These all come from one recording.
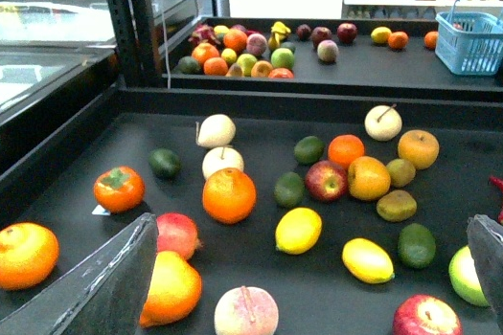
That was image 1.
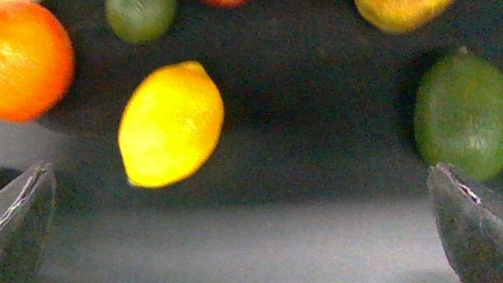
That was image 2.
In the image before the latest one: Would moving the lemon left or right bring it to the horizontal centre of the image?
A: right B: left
B: left
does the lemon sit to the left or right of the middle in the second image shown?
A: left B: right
A: left
